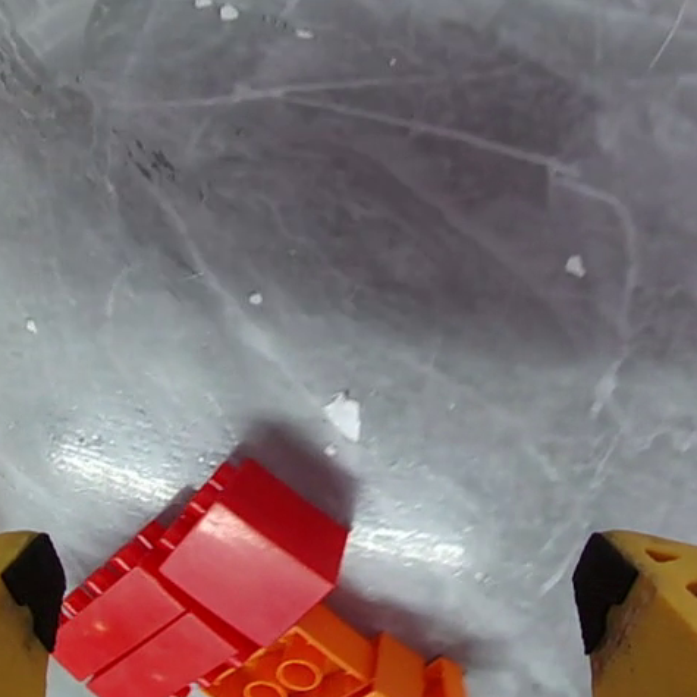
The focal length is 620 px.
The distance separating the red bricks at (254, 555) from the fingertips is 6 cm.
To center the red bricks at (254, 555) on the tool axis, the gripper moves 2 cm to the left and 4 cm down.
